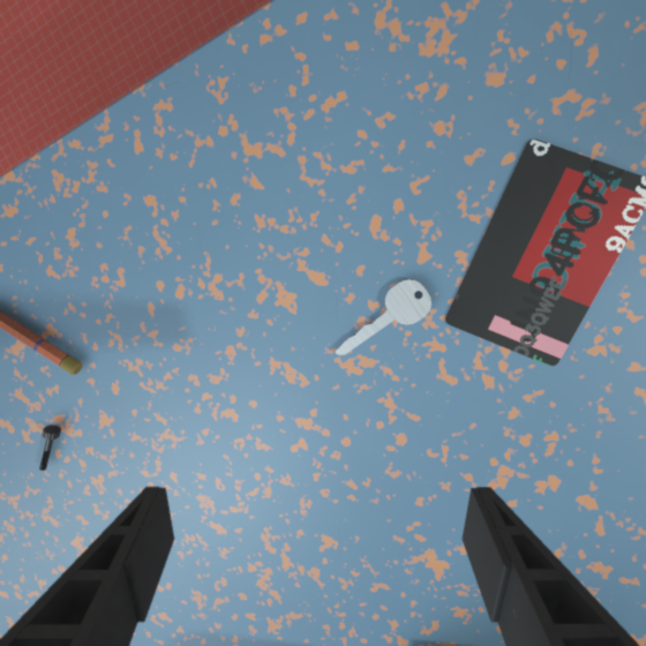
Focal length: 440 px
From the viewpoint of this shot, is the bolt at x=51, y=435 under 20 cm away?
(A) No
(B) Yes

A

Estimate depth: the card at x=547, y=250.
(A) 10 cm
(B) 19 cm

B

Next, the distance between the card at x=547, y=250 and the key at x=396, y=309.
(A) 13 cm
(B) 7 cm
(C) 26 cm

B

